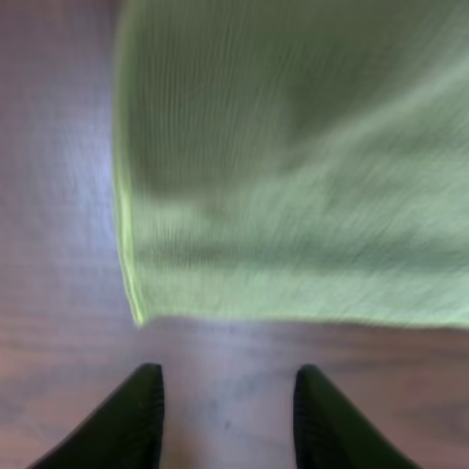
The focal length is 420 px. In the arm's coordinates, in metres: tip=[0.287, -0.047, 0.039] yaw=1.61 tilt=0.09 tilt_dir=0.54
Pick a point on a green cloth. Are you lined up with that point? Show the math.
Green cloth: at (375, 147)
Where the gripper would land: (214, 258)
Offset right in the image ≈ 0.046 m
Offset up in the image ≈ 0.038 m
Image right, in the arm's axes = (cos(yaw), sin(yaw)) = (cos(1.61), sin(1.61)) = (-0.039, 0.999)
Image up, in the arm's axes = (-sin(yaw), cos(yaw)) = (-0.999, -0.039)
Move = offset right × image right + offset up × image up = 0.046 × (-0.039, 0.999) + 0.038 × (-0.999, -0.039) = (-0.040, 0.044) m
Goal = tip + move = (0.287, -0.047) + (-0.040, 0.044) = (0.247, -0.003) m
Distance to move = √((-0.040)² + 0.044²) = 0.059 m
Lined up (within 0.02 m)? 0.059 ≥ 0.02, so no
